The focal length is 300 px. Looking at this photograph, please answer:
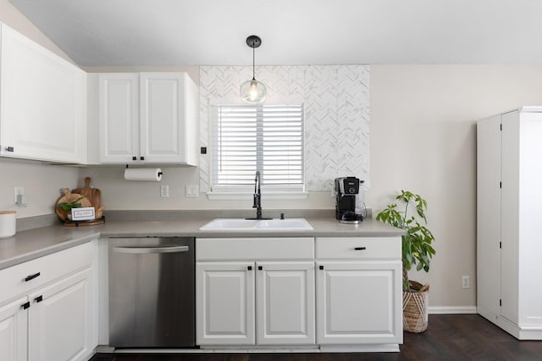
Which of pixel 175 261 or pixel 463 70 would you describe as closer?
pixel 175 261

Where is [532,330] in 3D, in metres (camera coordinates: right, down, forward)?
(1.99, 1.14, 2.29)

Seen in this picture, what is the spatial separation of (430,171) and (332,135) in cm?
97

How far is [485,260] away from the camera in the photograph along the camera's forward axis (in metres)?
2.66

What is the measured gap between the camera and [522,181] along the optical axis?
229 cm

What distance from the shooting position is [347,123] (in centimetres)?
283

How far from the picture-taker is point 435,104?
283 cm

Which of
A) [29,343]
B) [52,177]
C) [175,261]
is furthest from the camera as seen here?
[52,177]

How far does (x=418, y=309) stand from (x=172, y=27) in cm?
300

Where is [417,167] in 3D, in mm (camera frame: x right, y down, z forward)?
(1363, -119, 2827)

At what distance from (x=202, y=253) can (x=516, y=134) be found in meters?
2.52

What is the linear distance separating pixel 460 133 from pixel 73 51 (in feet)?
11.6

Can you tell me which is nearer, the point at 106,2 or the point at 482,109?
the point at 106,2

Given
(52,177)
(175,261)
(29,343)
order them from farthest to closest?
1. (52,177)
2. (175,261)
3. (29,343)

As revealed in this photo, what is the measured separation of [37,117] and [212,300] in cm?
165

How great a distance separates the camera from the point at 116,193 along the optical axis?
284 centimetres

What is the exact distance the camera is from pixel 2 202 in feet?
6.81

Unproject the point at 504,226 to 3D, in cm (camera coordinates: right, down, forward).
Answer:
(189, 37, 245)

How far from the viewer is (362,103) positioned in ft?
9.31

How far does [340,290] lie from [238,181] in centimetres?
132

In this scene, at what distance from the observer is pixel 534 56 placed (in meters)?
2.73

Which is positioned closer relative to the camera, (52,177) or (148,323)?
(148,323)

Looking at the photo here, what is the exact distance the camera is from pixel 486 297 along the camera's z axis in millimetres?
2650
